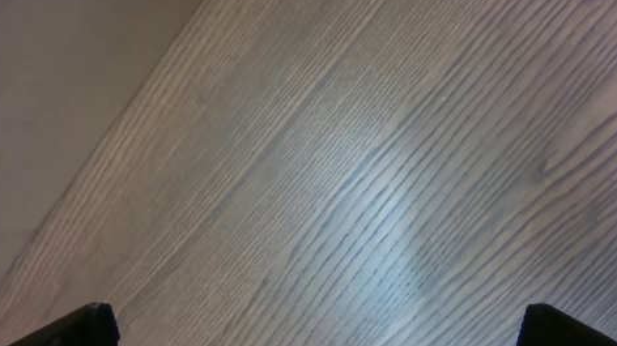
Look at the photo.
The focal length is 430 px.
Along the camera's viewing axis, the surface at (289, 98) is 0.43 meters out.
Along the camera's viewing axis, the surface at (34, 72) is 0.38 meters out.
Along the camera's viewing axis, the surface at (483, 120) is 0.37 meters out.
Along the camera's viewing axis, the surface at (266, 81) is 0.44 meters out.
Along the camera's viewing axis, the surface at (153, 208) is 0.47 meters out.
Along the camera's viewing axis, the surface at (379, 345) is 0.39 meters out.
